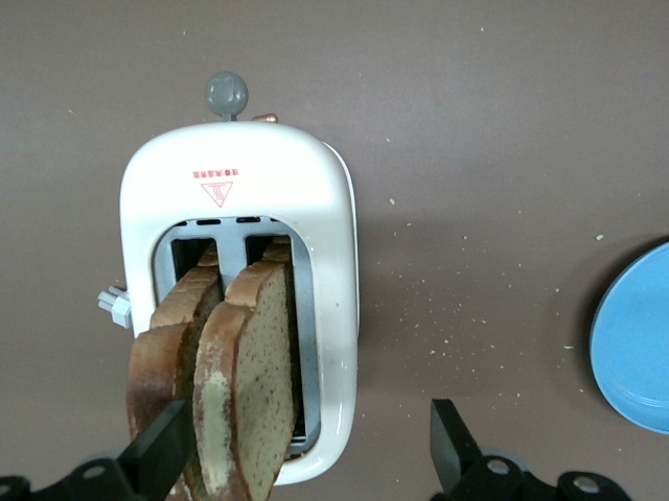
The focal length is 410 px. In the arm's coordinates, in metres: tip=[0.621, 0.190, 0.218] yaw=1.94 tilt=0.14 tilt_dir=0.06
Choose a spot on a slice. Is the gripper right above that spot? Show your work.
Slice: pixel (243, 391)
Where the gripper would land: (324, 339)
Gap right in the picture ~ -0.029 m
Gap up in the picture ~ 0.006 m (measured parallel to the ground, though from here the point appears below the landing spot)
Picture right, in the arm's axes = (cos(yaw), sin(yaw)) = (cos(1.94), sin(1.94)) = (-0.361, 0.933)
Picture up, in the arm's axes = (-sin(yaw), cos(yaw)) = (-0.933, -0.361)
Move = gap right * picture right + gap up * picture up = -0.029 * (-0.361, 0.933) + 0.006 * (-0.933, -0.361) = (0.005, -0.029) m
Goal = tip + move = (0.621, 0.190) + (0.005, -0.029) = (0.626, 0.161) m
Distance to move = sqrt(0.005**2 + (-0.029)**2) = 0.029 m
Lined up (within 0.02 m)? 0.029 >= 0.02, so no
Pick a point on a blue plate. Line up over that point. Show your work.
Blue plate: pixel (630, 328)
Where the gripper would land: (324, 339)
Gap right in the picture ~ 0.279 m
Gap up in the picture ~ -0.061 m (measured parallel to the ground, though from here the point appears above the landing spot)
Picture right, in the arm's axes = (cos(yaw), sin(yaw)) = (cos(1.94), sin(1.94)) = (-0.361, 0.933)
Picture up, in the arm's axes = (-sin(yaw), cos(yaw)) = (-0.933, -0.361)
Move = gap right * picture right + gap up * picture up = 0.279 * (-0.361, 0.933) + (-0.061) * (-0.933, -0.361) = (-0.044, 0.282) m
Goal = tip + move = (0.621, 0.190) + (-0.044, 0.282) = (0.577, 0.472) m
Distance to move = sqrt((-0.044)**2 + 0.282**2) = 0.285 m
Lined up before the move (within 0.02 m)? 0.285 >= 0.02, so no
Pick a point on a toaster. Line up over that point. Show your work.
Toaster: pixel (233, 185)
Where the gripper would land: (324, 339)
Gap right in the picture ~ -0.046 m
Gap up in the picture ~ 0.086 m
Picture right, in the arm's axes = (cos(yaw), sin(yaw)) = (cos(1.94), sin(1.94)) = (-0.361, 0.933)
Picture up, in the arm's axes = (-sin(yaw), cos(yaw)) = (-0.933, -0.361)
Move = gap right * picture right + gap up * picture up = -0.046 * (-0.361, 0.933) + 0.086 * (-0.933, -0.361) = (-0.064, -0.074) m
Goal = tip + move = (0.621, 0.190) + (-0.064, -0.074) = (0.557, 0.116) m
Distance to move = sqrt((-0.064)**2 + (-0.074)**2) = 0.098 m
Lined up before the move (within 0.02 m)? 0.098 >= 0.02, so no
